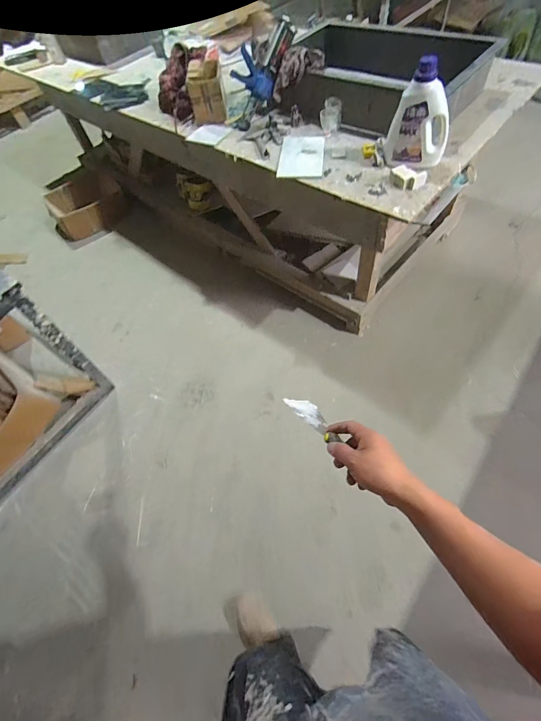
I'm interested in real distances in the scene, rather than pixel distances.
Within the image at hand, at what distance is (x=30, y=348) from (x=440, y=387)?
2.186m

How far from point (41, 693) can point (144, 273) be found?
1.955 metres

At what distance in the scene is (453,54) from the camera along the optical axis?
1289mm

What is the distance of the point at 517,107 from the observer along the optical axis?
52.33 inches

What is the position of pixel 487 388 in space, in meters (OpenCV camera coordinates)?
(1.014, 0.131, 1.577)

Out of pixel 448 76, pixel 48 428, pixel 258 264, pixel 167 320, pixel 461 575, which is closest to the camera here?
pixel 461 575

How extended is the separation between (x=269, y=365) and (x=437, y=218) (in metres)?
1.374

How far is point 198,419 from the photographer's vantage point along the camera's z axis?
1631mm

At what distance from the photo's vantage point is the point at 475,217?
2115mm

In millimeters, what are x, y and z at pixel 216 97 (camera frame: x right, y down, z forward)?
(-227, -1111, 1426)

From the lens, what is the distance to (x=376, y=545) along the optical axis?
133.9cm

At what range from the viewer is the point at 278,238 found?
202.6cm

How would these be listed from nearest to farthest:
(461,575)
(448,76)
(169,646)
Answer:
(461,575)
(169,646)
(448,76)

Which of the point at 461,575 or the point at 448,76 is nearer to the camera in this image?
the point at 461,575

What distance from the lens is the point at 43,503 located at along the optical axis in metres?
1.476

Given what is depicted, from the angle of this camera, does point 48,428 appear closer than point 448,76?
No

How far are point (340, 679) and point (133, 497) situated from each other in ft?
3.268

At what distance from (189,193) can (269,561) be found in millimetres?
2108

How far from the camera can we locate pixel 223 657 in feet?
3.759

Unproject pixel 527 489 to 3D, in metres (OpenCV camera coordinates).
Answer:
(1.031, 0.516, 1.352)

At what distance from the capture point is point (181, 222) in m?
2.394

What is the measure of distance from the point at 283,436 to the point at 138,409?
73.0cm

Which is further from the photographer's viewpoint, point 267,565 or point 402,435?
point 402,435
